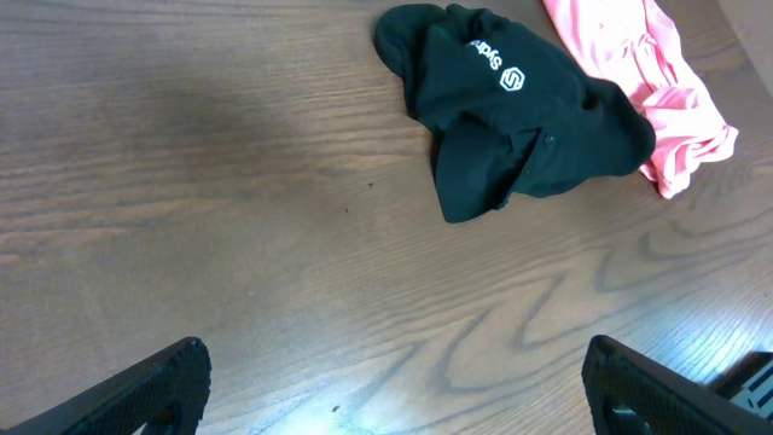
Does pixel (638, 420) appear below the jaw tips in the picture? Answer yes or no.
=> Yes
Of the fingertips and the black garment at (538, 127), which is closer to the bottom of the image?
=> The fingertips
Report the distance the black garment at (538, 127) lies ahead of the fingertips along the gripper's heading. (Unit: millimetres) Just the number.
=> 359
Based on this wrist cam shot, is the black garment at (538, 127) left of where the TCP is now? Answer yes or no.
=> No
